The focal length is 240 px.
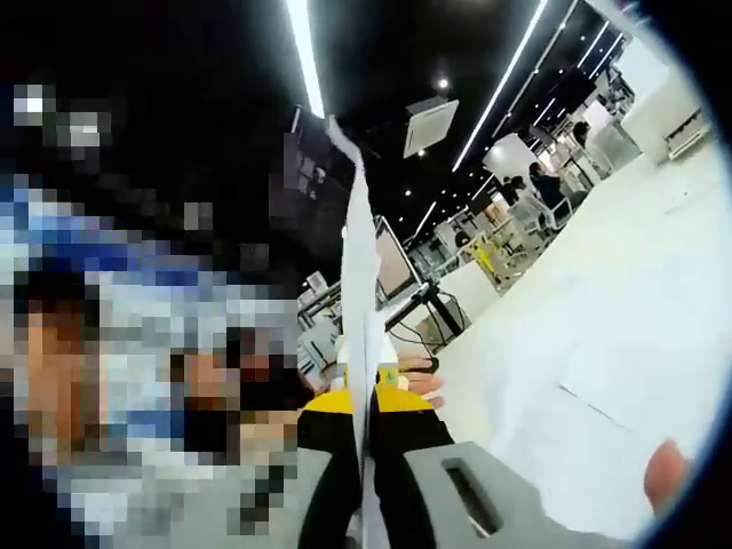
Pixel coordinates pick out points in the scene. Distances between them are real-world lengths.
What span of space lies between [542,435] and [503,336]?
9.88 inches

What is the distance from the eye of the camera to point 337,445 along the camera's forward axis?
0.210ft

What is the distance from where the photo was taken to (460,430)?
0.215m

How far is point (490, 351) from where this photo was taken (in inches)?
13.65

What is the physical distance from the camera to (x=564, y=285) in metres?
0.317

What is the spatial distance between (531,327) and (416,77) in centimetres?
322.2

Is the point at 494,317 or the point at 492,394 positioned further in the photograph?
the point at 494,317

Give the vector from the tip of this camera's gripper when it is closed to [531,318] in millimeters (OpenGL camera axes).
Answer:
(263, -13, -203)

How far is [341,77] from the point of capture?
5.854 feet

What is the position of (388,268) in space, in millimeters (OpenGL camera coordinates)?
(76, 34, -860)

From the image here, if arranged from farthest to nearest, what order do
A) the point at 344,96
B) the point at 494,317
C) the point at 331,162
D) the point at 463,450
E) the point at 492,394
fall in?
the point at 344,96
the point at 331,162
the point at 494,317
the point at 492,394
the point at 463,450

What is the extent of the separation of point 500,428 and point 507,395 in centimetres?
5.2

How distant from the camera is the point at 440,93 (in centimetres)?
260.8

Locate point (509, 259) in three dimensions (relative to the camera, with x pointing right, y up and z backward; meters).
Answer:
(2.689, 0.350, -3.974)

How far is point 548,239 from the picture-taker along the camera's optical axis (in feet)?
9.378

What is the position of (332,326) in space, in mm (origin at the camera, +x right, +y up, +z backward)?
(-602, -846, -4074)

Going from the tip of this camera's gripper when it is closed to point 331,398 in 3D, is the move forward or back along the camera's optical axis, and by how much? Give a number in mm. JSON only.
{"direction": "back", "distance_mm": 35}

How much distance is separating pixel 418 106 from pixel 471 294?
8.303 feet

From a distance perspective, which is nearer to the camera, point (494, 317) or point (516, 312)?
point (516, 312)

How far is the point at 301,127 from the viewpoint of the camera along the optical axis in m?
0.689

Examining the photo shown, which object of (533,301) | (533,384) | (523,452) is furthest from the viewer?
(533,301)

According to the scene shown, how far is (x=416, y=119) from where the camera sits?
103.01 inches

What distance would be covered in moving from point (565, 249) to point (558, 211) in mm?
2596

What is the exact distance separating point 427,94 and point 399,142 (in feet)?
3.069

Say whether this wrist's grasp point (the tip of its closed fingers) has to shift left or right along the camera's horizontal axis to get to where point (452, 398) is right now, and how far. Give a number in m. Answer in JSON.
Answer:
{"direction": "right", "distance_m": 0.110}

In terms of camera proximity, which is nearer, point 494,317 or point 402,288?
point 494,317

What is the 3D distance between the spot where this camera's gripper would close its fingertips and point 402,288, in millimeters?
705
